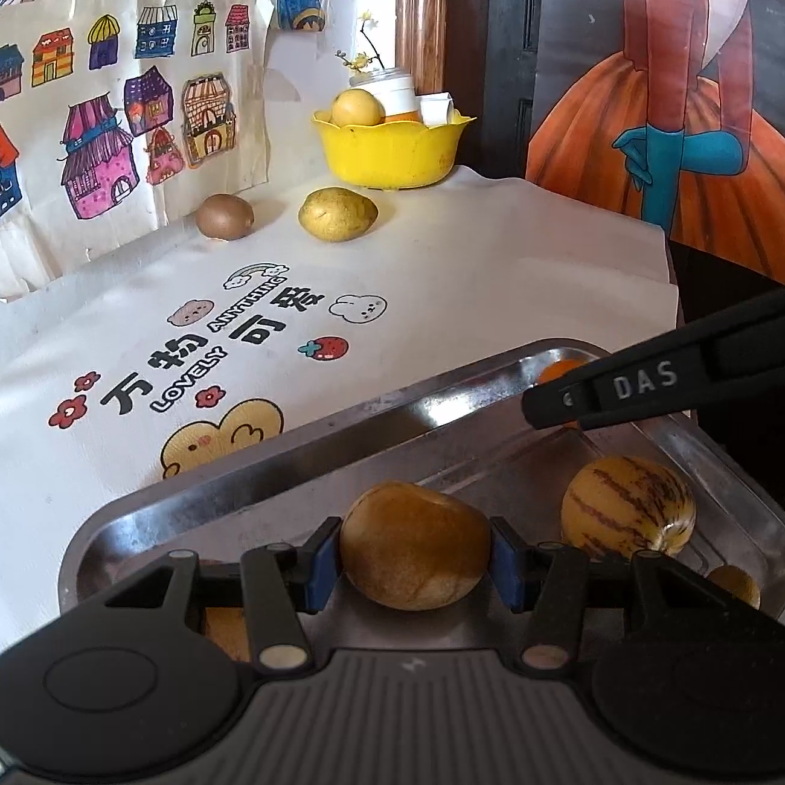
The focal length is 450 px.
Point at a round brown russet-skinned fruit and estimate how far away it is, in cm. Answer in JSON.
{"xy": [415, 549], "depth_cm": 12.4}
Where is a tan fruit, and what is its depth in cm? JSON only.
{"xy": [331, 214], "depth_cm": 37.0}
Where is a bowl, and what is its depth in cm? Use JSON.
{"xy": [404, 154], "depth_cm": 46.8}
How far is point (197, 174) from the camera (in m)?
0.383
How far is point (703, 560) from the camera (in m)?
0.170
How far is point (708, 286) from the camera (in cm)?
74.8
